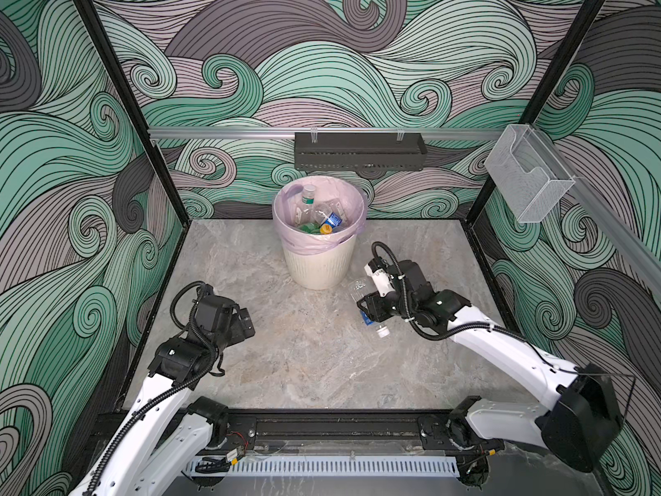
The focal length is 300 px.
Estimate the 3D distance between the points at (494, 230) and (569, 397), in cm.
83.6
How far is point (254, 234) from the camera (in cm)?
120.1
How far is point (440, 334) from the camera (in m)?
0.572
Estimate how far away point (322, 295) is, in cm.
100.9
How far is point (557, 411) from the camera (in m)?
0.405
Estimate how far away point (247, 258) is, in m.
1.119
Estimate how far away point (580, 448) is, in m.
0.401
